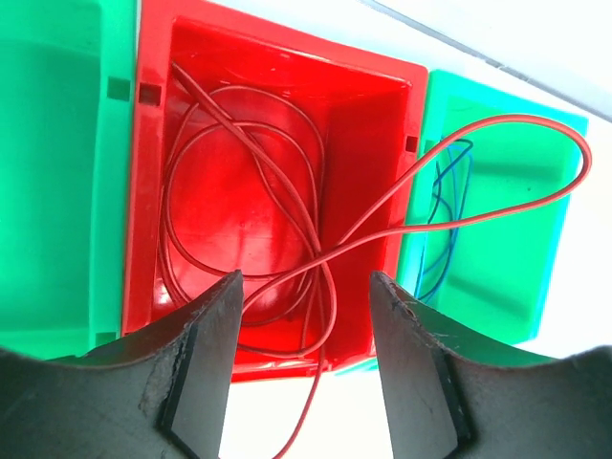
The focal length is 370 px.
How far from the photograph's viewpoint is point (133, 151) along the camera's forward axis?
12.5 centimetres

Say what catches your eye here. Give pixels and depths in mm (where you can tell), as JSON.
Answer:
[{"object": "red cable", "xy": [521, 118]}, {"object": "dark cable", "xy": [440, 199]}, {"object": "red bin", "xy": [382, 124], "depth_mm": 182}]

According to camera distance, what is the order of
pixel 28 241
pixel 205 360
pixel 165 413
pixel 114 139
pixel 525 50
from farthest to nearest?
pixel 525 50, pixel 28 241, pixel 114 139, pixel 205 360, pixel 165 413

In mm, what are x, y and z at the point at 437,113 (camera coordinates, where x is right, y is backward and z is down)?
(59, -171, -55)

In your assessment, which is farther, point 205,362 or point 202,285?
point 202,285

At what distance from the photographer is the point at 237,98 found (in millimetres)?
206

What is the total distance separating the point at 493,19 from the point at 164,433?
0.331 metres

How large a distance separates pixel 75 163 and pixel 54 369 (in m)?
0.170

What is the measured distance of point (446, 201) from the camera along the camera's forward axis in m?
0.281

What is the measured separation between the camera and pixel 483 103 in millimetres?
179

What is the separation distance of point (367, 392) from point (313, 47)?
0.252 m

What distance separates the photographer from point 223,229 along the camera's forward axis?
0.218m

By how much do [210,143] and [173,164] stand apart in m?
0.023

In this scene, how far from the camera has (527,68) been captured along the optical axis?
0.987ft

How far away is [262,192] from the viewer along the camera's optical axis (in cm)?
22.3

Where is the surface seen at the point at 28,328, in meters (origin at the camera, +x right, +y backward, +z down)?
(-0.142, -0.186, 0.048)

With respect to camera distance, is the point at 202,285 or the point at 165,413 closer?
the point at 165,413

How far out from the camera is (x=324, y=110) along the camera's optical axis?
0.227 m
